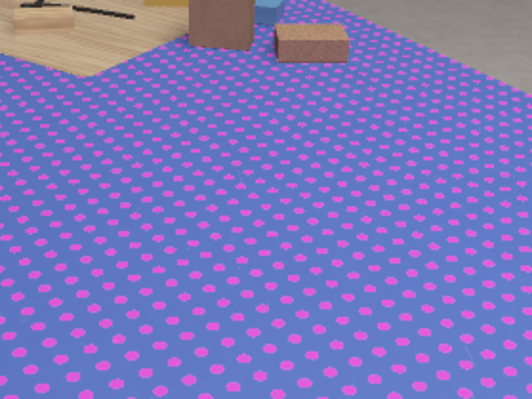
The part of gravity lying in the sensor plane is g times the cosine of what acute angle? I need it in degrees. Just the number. 29
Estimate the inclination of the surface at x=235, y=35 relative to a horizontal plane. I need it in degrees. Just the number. 90
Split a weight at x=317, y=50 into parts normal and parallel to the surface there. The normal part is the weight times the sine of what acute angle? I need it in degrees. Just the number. 0
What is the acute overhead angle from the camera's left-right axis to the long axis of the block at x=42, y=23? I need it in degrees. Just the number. 12
